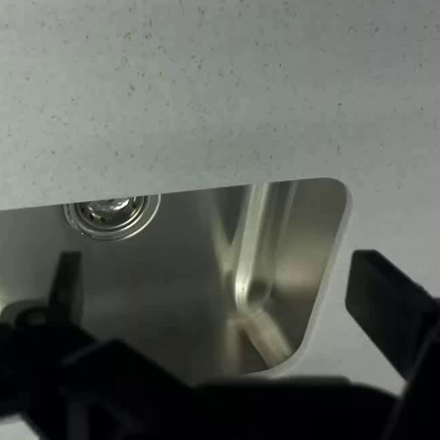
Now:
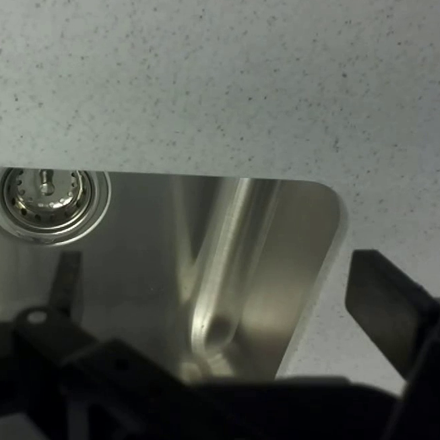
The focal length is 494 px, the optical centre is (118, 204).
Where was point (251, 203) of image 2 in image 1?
[274, 193]
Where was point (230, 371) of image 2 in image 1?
[272, 322]
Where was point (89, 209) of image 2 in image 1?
[143, 209]
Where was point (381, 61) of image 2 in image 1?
[364, 91]
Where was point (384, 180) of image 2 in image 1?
[376, 170]
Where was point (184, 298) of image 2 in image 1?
[226, 269]
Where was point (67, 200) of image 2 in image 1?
[125, 203]
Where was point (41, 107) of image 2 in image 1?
[132, 157]
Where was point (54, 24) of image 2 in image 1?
[139, 103]
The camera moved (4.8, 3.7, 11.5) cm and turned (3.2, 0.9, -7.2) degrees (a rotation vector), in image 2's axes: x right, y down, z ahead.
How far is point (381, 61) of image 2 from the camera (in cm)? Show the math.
Match in image 1: (364, 91)
Lens distortion: small
Without the rotation = (364, 91) rotated by (-3.2, -0.9, 7.2) degrees = (362, 151)
Shift in y = 151 - 61 = 90 px
Pixels from centre = 151 - 204 = -53 px
Depth = (focal length * move down - pixels from centre * move ahead) / shift = (494 * 3.7 - (-53) * 11.5) / 90 = (1827.8 - (-609.5)) / 90 = 2437.3 / 90 = 27.1 cm
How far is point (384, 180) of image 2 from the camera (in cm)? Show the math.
Match in image 1: (376, 170)
Lens distortion: small
Without the rotation = (376, 170) rotated by (-3.2, -0.9, 7.2) degrees = (367, 230)
Shift in y = 230 - 180 = 50 px
Pixels from centre = 230 - 204 = 26 px
Depth = (focal length * move down - pixels from centre * move ahead) / shift = (494 * 3.7 - 26 * 11.5) / 50 = (1827.8 - 299) / 50 = 1528.8 / 50 = 30.6 cm
